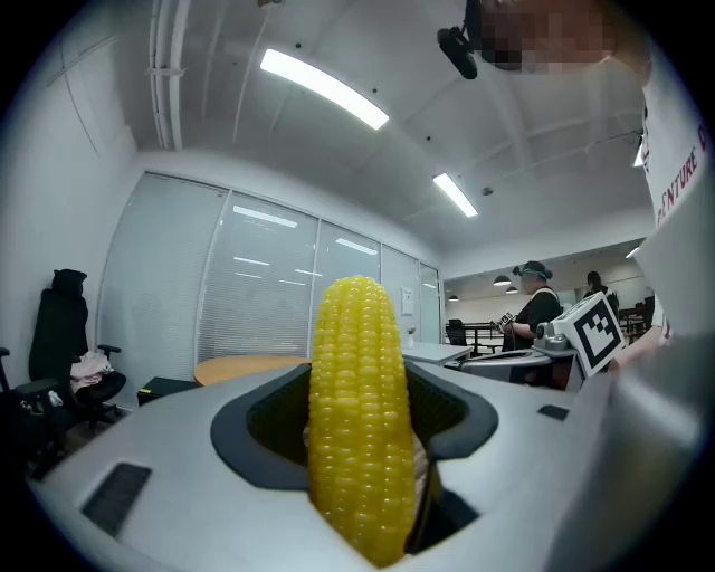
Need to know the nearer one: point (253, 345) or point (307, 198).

point (253, 345)

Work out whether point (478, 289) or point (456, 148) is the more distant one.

point (478, 289)

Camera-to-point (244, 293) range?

about 143 centimetres

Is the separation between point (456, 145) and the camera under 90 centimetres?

no

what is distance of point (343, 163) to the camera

about 243 centimetres

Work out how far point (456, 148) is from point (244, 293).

about 347 centimetres

